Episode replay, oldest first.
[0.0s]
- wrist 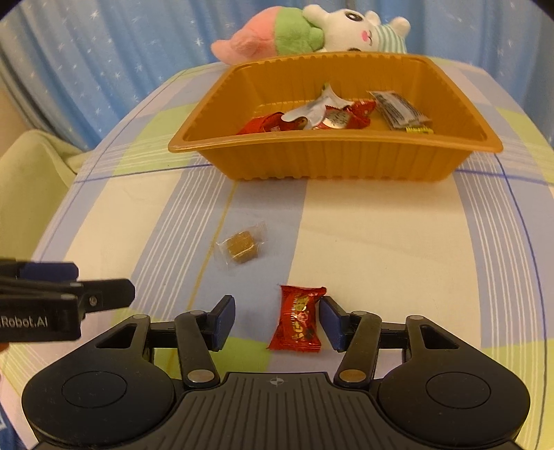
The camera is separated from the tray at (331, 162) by 20.3 cm.
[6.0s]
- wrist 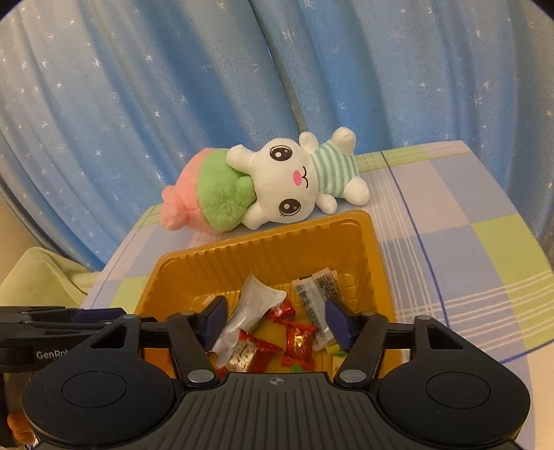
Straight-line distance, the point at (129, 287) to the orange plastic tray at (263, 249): 31.3 cm.
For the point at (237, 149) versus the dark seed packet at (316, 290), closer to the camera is the dark seed packet at (316, 290).
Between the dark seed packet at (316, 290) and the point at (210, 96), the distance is 54.0 cm.
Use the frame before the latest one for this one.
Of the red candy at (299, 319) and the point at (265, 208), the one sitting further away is the point at (265, 208).
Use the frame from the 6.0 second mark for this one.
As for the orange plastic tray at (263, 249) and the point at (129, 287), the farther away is the point at (129, 287).
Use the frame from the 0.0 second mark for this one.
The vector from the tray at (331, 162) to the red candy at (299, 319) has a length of 12.7 cm.
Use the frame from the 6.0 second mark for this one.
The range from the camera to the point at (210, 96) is 55.1 cm.
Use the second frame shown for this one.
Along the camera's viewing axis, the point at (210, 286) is 33.2 cm out.
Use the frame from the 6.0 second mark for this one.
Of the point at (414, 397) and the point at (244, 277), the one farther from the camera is the point at (244, 277).
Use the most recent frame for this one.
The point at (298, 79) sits 43.2 cm from the camera.
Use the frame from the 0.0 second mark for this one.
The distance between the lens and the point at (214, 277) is 20.2 cm.
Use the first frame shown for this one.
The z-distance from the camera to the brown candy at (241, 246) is 20.1 cm.
